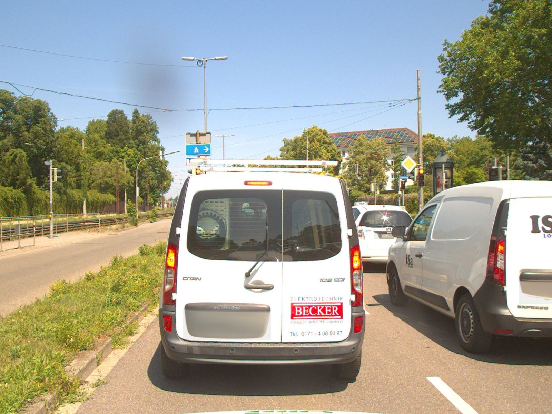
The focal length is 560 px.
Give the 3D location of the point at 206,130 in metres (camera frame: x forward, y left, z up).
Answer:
(28.40, 3.58, 3.71)

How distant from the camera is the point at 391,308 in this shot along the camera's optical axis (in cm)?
850

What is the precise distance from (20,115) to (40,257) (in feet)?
181

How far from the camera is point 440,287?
6.92 meters

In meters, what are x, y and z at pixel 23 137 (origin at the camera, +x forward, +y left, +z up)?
(66.11, 30.39, 7.96)

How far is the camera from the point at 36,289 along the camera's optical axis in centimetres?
1013

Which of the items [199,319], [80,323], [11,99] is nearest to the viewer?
[199,319]

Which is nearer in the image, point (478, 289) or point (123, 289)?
point (478, 289)

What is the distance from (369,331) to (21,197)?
55.7 meters

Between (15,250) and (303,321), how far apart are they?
17.5 m

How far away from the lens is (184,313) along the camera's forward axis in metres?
4.41

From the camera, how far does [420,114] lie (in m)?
41.0

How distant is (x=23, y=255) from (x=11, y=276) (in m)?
6.03

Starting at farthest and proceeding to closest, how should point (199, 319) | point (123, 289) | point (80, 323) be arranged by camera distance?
point (123, 289) → point (80, 323) → point (199, 319)

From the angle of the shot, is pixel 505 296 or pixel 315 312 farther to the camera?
pixel 505 296

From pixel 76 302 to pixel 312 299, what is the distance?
13.8 ft

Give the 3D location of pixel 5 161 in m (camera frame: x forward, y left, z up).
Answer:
(54.00, 26.59, 4.22)

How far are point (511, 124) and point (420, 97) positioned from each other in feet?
21.5

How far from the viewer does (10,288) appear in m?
10.3

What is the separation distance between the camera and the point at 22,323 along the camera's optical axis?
635 cm

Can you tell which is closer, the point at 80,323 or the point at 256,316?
the point at 256,316

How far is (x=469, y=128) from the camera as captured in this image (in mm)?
46988

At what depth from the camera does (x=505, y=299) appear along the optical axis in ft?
18.0
